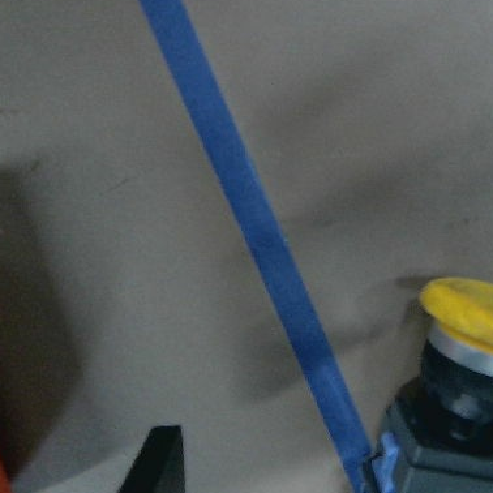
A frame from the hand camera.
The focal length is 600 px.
measured fingertip distance to the yellow-capped button: 51 mm
